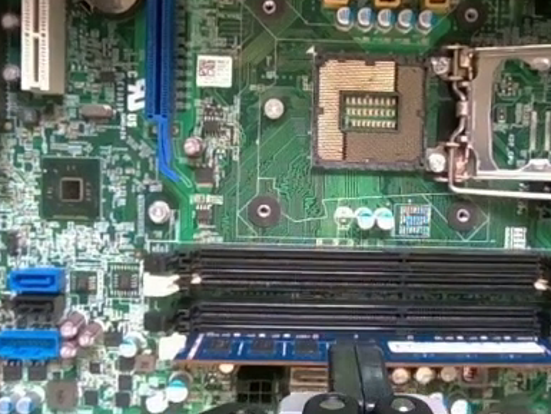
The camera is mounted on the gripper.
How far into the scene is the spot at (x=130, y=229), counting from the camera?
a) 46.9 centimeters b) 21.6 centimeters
b)
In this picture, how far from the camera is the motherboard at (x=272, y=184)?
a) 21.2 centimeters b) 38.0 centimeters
a)
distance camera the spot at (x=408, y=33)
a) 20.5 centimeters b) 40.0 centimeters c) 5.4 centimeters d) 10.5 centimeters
a)
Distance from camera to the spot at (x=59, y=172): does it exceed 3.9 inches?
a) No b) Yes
b)
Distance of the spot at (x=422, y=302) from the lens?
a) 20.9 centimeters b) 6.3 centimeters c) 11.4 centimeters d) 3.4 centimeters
a)
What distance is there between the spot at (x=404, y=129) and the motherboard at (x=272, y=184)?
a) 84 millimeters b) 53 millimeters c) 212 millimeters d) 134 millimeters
b)
